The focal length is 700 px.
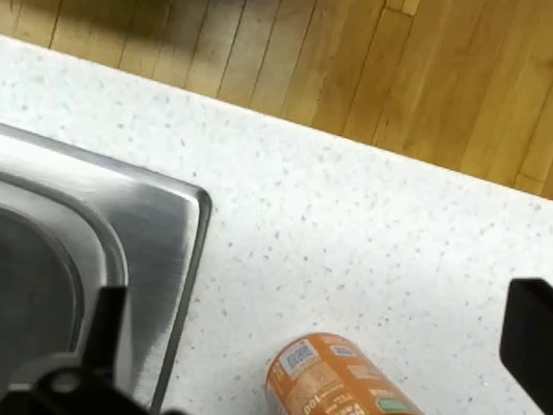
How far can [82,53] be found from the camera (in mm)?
1112

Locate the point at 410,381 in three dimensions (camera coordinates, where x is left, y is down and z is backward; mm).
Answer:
(-78, 103, -420)

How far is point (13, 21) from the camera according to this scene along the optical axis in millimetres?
1078

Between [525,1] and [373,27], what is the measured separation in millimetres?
275

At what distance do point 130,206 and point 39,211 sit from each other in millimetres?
45

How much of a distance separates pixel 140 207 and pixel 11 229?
0.071 metres

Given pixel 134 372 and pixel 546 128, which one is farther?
pixel 546 128

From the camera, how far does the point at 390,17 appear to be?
4.032 feet

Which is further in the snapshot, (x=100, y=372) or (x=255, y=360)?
(x=255, y=360)

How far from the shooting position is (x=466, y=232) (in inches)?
16.06

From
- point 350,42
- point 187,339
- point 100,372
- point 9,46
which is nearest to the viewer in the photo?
point 100,372

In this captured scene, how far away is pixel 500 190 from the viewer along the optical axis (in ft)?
1.344

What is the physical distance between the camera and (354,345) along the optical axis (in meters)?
0.398

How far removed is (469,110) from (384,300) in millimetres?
958

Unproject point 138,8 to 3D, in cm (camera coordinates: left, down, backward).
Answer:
(22.4, -32.2, -112.3)

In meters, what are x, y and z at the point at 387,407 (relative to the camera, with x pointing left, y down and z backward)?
(-0.048, 0.088, -0.310)

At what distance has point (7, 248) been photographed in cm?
36.4

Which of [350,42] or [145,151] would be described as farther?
[350,42]

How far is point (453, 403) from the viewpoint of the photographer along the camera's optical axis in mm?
429

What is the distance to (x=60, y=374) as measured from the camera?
0.112 meters

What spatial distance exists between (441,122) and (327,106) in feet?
0.684

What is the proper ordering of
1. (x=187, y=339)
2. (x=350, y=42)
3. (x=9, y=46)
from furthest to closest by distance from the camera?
(x=350, y=42), (x=187, y=339), (x=9, y=46)

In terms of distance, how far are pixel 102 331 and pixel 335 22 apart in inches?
44.68
